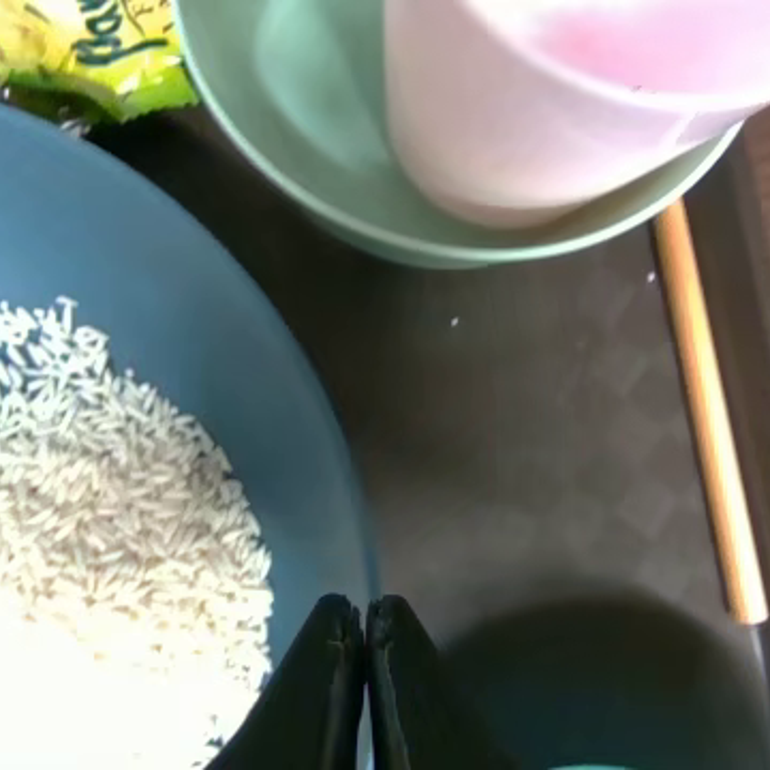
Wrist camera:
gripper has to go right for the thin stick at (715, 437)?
yes
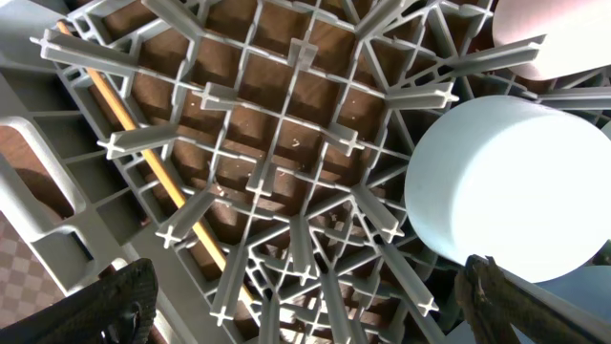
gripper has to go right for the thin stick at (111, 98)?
no
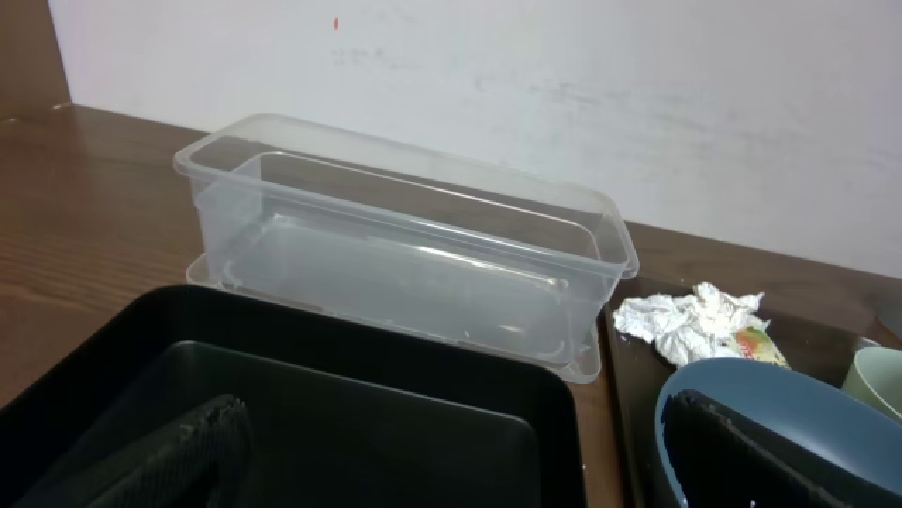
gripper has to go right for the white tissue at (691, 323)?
yes
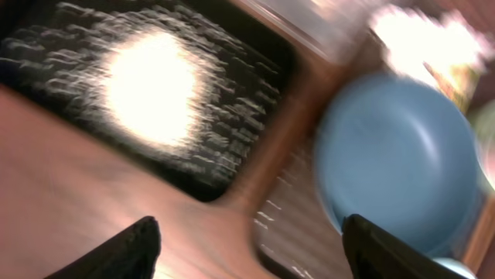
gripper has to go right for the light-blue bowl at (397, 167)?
yes
